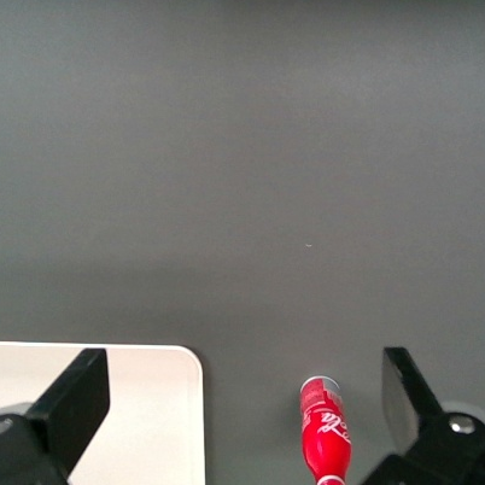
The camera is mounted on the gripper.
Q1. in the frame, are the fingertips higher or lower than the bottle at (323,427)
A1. higher

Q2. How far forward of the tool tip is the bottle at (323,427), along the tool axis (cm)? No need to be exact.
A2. 31

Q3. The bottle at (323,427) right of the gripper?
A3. yes

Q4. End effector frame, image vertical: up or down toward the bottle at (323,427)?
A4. down

